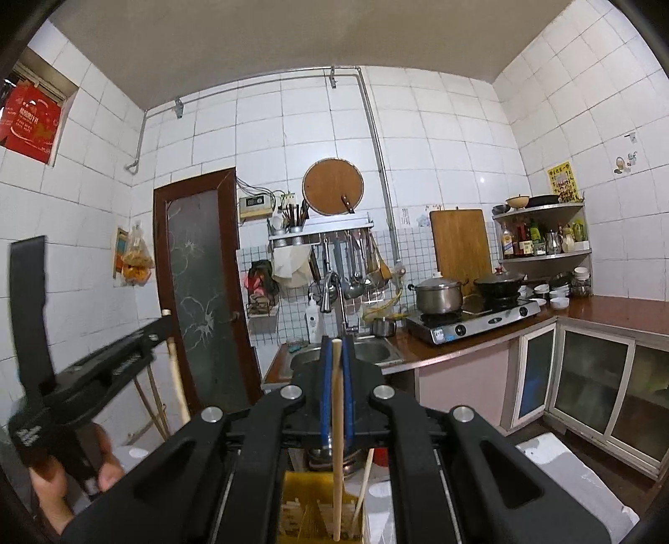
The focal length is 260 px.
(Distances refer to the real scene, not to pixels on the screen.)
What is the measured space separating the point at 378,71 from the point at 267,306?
1.89m

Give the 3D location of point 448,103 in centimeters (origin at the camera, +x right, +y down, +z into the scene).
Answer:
(89.0, -135.0, 156.0)

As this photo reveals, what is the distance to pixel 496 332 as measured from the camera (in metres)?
1.03

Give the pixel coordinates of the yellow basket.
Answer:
(305, 511)

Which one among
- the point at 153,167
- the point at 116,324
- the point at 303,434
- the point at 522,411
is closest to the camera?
the point at 303,434

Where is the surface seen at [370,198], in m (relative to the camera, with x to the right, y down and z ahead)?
(0.210, -0.462, 1.508)

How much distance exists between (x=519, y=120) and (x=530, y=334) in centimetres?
177.8

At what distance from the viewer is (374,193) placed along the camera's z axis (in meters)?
1.51

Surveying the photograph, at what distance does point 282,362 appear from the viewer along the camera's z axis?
3.764ft

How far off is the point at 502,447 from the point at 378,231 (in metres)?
1.51

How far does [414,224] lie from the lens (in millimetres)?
1528

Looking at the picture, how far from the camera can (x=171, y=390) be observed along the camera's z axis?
4.703 ft

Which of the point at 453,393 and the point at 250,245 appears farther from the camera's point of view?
the point at 250,245

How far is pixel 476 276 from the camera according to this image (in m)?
1.52

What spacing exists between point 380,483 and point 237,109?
2048 mm

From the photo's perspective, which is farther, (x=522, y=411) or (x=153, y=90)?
(x=153, y=90)

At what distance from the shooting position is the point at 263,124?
4.807 feet

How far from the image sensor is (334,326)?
1469mm
